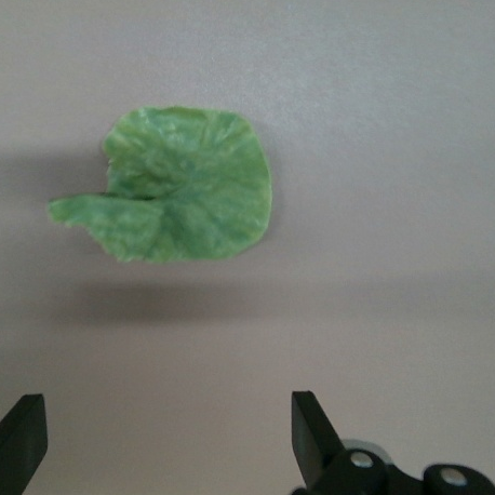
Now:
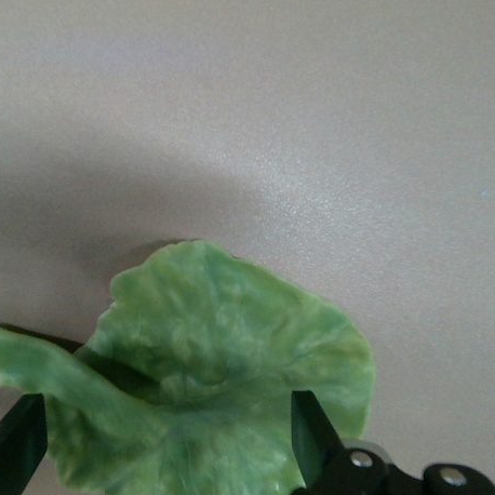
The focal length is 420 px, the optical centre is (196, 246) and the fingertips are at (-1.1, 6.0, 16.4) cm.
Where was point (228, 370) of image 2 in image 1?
[184, 170]
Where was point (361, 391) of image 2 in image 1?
[255, 149]
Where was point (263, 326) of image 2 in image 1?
[194, 139]
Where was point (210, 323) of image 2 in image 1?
[164, 150]
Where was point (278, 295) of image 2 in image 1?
[194, 118]
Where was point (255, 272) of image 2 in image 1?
[176, 111]
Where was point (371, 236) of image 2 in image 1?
[234, 62]
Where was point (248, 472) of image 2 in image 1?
[218, 219]
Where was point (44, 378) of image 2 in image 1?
[90, 211]
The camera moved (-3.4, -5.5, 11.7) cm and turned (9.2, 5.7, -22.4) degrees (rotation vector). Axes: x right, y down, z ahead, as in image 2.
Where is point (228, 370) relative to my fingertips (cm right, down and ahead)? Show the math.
In image 1: (184, 170)
Lens distortion: small
Corrected for the turn = (184, 170) rotated by (-9.2, -5.7, 22.4) degrees = (160, 230)
Disparity in y = 230 - 370 = -140 px
Pixels from centre = 230 - 246 = -16 px
Depth = (focal length * move down - pixels from centre * move ahead) / disparity = (420 * (-5.5) - (-16) * 11.7) / (-140) = (-2310 - (-187.2)) / (-140) = -2122.8 / (-140) = 15.2 cm
Right of the camera = (x - centre x) * depth / focal length = (228 - 196) * 15.2 / 420 = 1.2 cm
Down from the camera = (y - centre y) * depth / focal length = (370 - 246) * 15.2 / 420 = 4.5 cm
From the fingertips = (right, down, depth) - fingertips = (1.2, 4.5, 15.2) - (-1.1, 6.0, 16.4) = (2.3, -1.5, -1.2) cm
Between the fingers? maybe
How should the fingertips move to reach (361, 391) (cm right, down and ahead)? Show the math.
In image 1: (255, 149)
Lens distortion: small
Corrected for the turn = (255, 149) rotated by (-9.2, -5.7, 22.4) degrees = (232, 238)
Disparity in y = 238 - 391 = -153 px
Pixels from centre = 238 - 246 = -8 px
Depth = (focal length * move down - pixels from centre * move ahead) / disparity = (420 * (-5.5) - (-8) * 11.7) / (-153) = (-2310 - (-93.6)) / (-153) = -2216.4 / (-153) = 14.5 cm
Right of the camera = (x - centre x) * depth / focal length = (361 - 196) * 14.5 / 420 = 5.7 cm
Down from the camera = (y - centre y) * depth / focal length = (391 - 246) * 14.5 / 420 = 5.0 cm
From the fingertips = (right, down, depth) - fingertips = (5.7, 5.0, 14.5) - (-1.1, 6.0, 16.4) = (6.8, -1.0, -1.9) cm
Between the fingers? no
